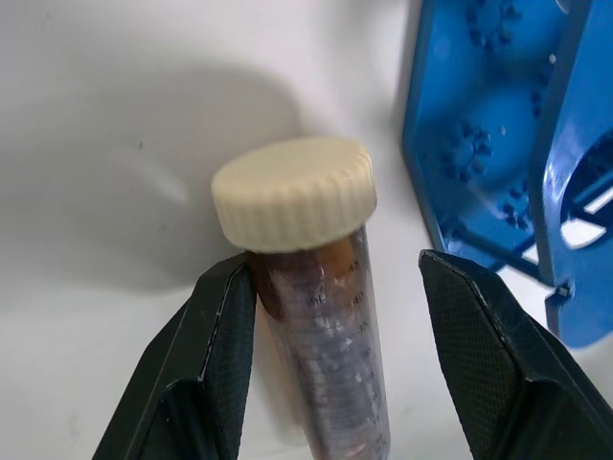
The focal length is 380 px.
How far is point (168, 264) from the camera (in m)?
0.096
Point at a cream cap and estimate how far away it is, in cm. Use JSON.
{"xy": [294, 194], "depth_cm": 7.6}
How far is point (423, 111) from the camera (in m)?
0.105
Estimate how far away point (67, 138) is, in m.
0.079
